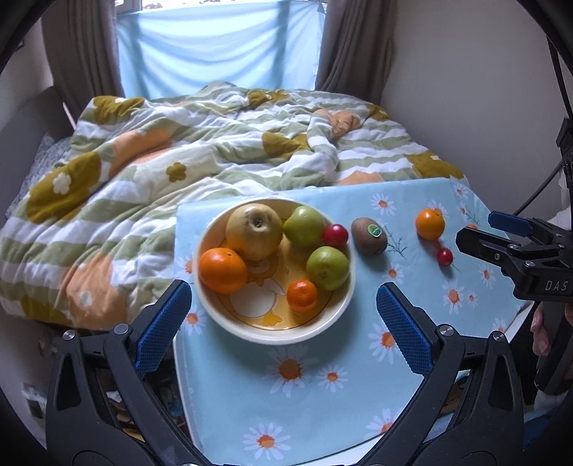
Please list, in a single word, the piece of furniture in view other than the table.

Bed

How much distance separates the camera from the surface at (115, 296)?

~0.391 m

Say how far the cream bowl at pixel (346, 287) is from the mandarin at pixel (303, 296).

~0.056 m

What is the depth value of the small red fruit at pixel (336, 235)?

~0.265 m

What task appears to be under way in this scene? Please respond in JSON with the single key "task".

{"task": "moving fruit into or out of a bowl"}

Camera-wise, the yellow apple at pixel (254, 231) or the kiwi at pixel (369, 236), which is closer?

the yellow apple

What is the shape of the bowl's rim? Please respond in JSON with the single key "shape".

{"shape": "round"}

